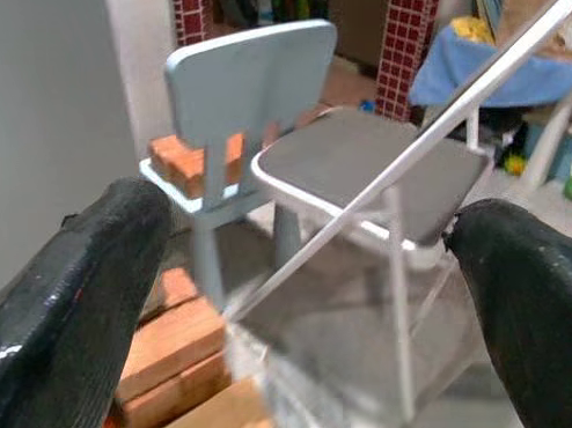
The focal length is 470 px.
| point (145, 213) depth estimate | 3.5 inches |
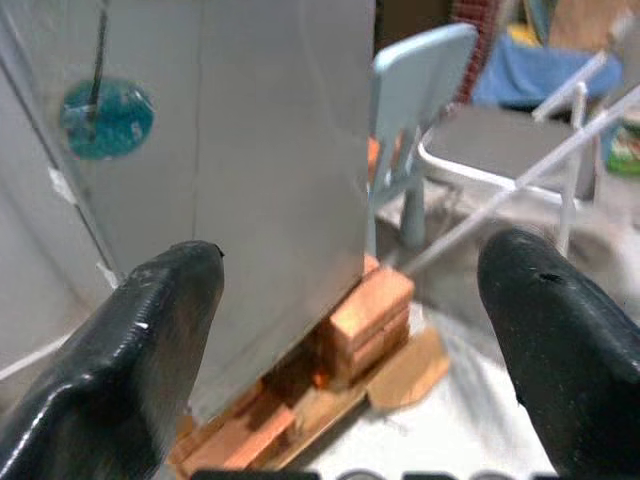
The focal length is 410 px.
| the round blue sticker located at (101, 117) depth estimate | 13.4 inches |
